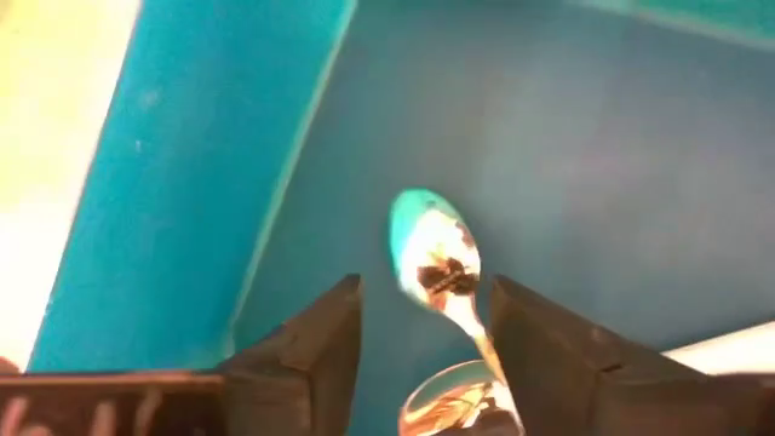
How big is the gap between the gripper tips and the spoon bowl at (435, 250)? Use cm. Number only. 1.3
